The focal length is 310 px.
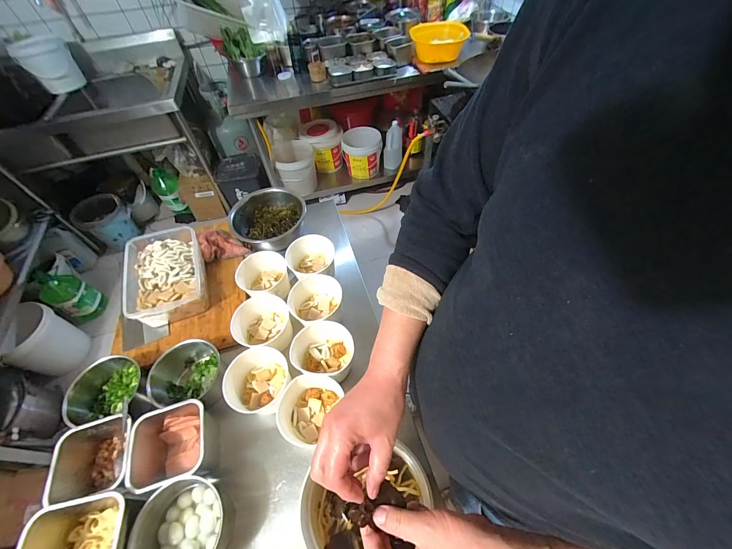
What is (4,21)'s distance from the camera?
1.43 metres

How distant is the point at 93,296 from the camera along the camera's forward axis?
5.548 ft

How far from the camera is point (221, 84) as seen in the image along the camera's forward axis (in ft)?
5.94

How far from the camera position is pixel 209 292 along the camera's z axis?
2.492 feet

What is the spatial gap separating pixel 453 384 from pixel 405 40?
1.88 meters

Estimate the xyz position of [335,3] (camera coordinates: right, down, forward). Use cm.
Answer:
(-17.6, -157.5, 179.2)

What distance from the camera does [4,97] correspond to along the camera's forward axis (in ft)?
4.57

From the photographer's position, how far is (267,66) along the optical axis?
1.51 metres

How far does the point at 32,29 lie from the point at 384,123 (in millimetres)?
1916

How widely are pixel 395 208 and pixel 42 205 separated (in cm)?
200.0

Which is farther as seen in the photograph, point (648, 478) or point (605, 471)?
point (605, 471)

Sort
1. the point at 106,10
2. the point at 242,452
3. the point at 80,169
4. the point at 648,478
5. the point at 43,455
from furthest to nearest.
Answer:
the point at 80,169 > the point at 106,10 > the point at 43,455 > the point at 242,452 > the point at 648,478

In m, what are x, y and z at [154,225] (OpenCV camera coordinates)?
(-1.442, -0.334, 2.108)

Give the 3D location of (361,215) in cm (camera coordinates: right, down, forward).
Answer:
(-3.1, -40.6, 212.1)

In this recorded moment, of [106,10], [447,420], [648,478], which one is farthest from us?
[106,10]

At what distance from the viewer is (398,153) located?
2070 millimetres

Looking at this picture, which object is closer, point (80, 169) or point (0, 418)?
point (0, 418)

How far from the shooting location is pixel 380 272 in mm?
1872

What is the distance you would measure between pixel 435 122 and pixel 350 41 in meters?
0.64

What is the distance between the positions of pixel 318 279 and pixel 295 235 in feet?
0.61

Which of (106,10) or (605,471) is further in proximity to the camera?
(106,10)

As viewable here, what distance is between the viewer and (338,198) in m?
2.20

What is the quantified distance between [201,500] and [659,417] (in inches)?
24.96
